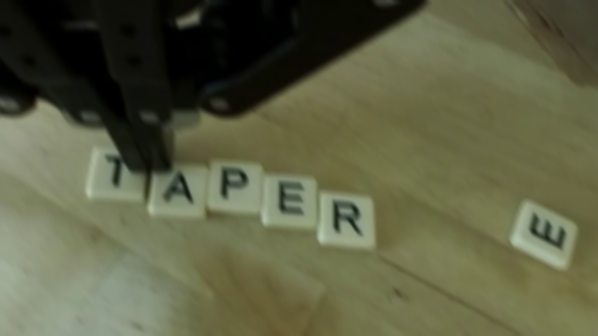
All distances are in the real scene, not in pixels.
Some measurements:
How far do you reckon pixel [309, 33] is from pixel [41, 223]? approximately 10.9 cm
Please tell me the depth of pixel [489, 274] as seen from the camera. approximately 17.3 cm
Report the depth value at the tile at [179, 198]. approximately 16.3 cm
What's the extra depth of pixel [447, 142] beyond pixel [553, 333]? approximately 3.3 cm
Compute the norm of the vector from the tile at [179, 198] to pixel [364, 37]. approximately 8.9 cm
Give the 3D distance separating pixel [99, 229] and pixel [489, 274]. approximately 12.9 cm
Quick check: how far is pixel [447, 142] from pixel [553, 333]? approximately 7.4 cm
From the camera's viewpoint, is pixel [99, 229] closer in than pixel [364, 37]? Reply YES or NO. NO
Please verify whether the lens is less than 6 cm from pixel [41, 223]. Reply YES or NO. NO
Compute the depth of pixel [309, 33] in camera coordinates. approximately 9.7 cm
